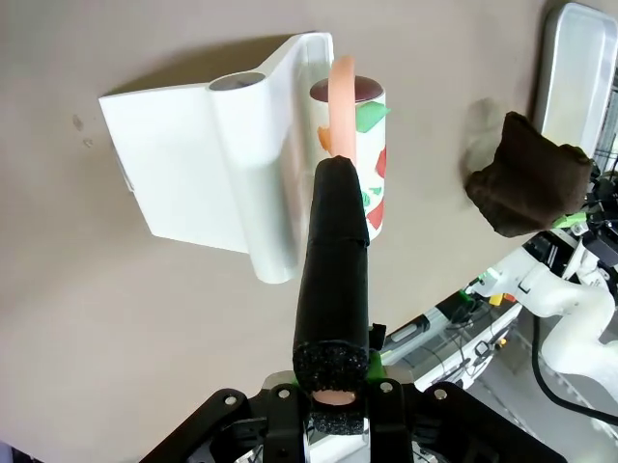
The spot at (289,297) appears at a camera distance of 34.5 cm.
The z-distance from the camera to the spot at (520,445) is 6.7 cm.
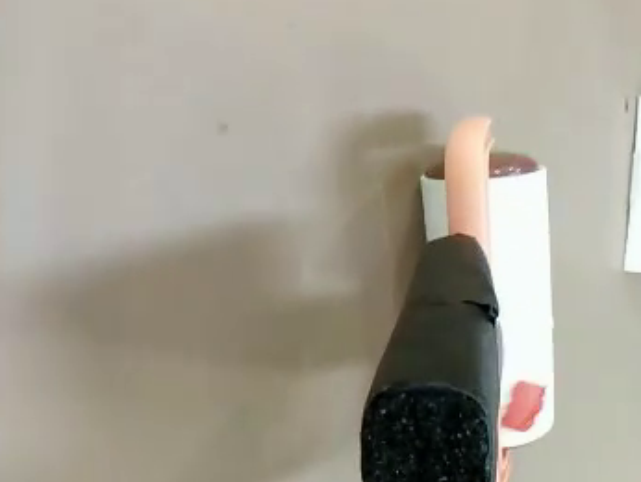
The spot at (2,373) appears at a camera distance of 15.9 cm.
The z-distance from the camera to the spot at (436,225) is 24.6 cm.
